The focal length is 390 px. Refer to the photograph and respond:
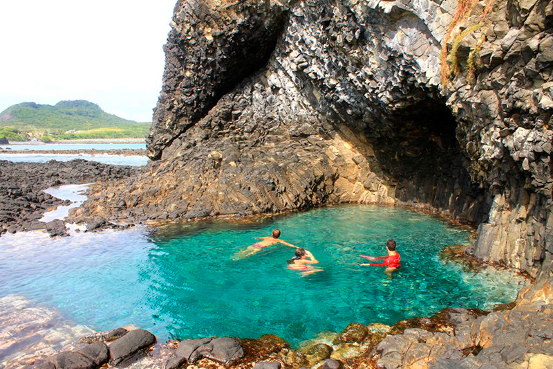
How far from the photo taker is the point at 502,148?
12.8 meters

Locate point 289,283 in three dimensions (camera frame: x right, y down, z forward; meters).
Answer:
(0.43, 3.31, 13.16)

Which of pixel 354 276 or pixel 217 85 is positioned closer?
pixel 354 276

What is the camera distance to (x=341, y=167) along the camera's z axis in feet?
90.4

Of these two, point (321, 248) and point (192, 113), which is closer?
point (321, 248)

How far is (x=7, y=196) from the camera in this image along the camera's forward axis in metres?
27.9

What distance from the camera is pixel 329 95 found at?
25.0 meters

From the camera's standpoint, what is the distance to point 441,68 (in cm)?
1535

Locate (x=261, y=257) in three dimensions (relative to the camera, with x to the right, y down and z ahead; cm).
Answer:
(-60, 293, 1573)

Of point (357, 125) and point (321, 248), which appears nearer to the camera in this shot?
point (321, 248)

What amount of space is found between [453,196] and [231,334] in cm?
1708

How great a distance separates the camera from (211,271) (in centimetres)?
1445

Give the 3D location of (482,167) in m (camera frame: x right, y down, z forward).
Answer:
(7.92, -0.66, 15.08)

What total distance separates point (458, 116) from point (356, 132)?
1103cm

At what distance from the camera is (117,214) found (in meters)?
23.1

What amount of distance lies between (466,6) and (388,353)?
12.2 m

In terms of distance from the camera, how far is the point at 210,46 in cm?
2867

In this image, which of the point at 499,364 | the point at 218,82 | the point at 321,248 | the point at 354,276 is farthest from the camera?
the point at 218,82

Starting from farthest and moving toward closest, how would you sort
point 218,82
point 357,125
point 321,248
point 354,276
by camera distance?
point 218,82, point 357,125, point 321,248, point 354,276

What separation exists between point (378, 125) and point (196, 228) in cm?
1200

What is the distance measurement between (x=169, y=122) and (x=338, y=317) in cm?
2535

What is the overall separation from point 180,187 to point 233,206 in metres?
3.80

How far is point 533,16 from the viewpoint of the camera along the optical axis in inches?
417
